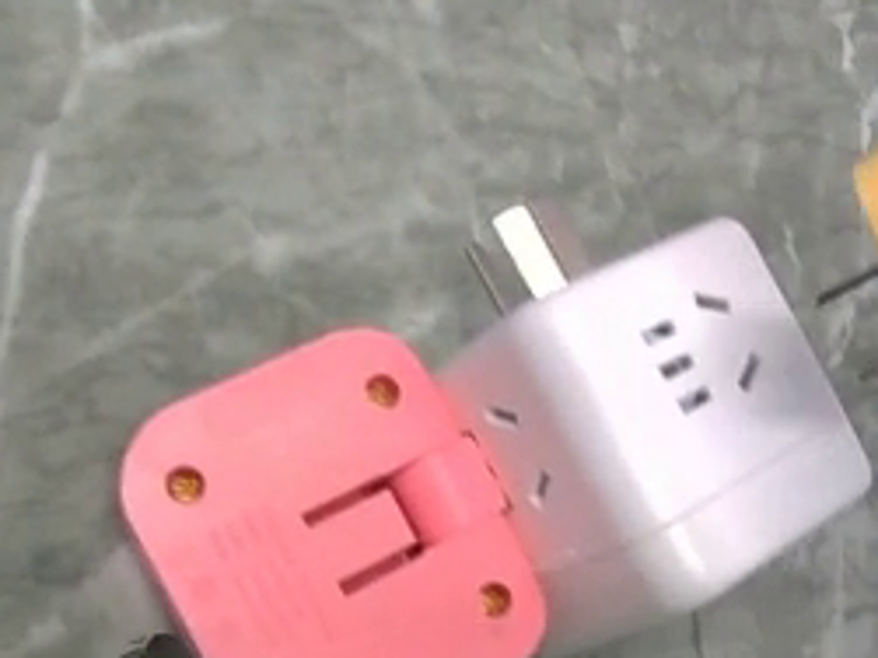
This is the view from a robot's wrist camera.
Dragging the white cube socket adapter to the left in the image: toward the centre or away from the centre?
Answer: Toward the centre
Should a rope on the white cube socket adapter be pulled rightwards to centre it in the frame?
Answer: No
